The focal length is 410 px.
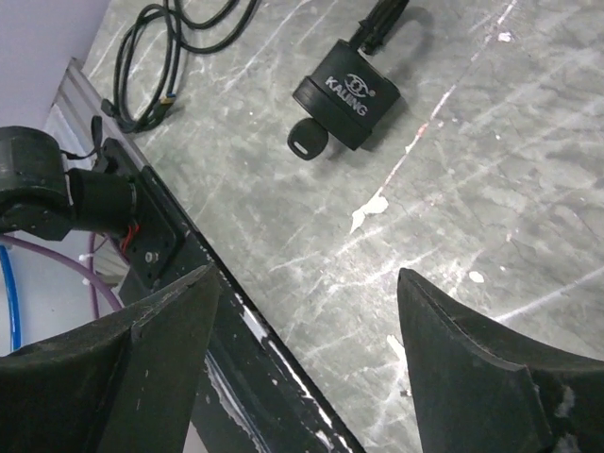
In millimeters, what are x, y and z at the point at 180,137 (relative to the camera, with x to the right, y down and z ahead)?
(-124, -92, 426)

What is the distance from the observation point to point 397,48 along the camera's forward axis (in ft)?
0.911

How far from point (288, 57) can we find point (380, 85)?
117 mm

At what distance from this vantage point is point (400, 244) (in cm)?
26.3

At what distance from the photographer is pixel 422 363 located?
0.357 feet

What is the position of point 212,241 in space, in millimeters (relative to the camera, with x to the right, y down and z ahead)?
(-81, 13, 378)

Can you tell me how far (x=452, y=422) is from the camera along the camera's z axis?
3.30 inches

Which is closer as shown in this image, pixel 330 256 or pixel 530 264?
pixel 530 264

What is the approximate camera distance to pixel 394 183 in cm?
27.0

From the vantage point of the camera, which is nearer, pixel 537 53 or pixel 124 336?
pixel 124 336

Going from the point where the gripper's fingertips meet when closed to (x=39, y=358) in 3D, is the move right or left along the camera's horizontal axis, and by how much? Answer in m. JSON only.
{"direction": "left", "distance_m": 0.044}

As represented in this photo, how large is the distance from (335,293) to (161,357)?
0.656 ft

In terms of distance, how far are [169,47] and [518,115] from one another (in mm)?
342

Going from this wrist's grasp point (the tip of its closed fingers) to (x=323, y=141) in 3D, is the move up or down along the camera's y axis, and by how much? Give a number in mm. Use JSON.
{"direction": "up", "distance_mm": 77}

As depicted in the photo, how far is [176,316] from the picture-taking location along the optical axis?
10.8cm

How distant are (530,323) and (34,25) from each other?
0.670m

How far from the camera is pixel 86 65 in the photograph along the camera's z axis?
58.4 centimetres

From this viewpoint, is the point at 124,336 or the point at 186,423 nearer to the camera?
the point at 124,336

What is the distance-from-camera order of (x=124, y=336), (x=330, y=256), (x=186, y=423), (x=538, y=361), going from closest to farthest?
(x=538, y=361), (x=124, y=336), (x=186, y=423), (x=330, y=256)

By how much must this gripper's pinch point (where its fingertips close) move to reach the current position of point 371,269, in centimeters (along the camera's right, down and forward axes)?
(4.5, 1.1, 12.5)

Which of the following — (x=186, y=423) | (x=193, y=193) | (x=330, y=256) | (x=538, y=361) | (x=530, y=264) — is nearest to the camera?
(x=538, y=361)

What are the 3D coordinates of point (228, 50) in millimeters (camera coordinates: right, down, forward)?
(-69, -167, 391)

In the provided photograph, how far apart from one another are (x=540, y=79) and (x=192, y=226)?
0.312m

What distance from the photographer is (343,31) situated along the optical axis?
0.308m

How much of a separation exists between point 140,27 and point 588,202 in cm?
50.9

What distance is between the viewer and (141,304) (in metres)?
0.106

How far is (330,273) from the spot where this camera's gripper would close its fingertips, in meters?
0.147
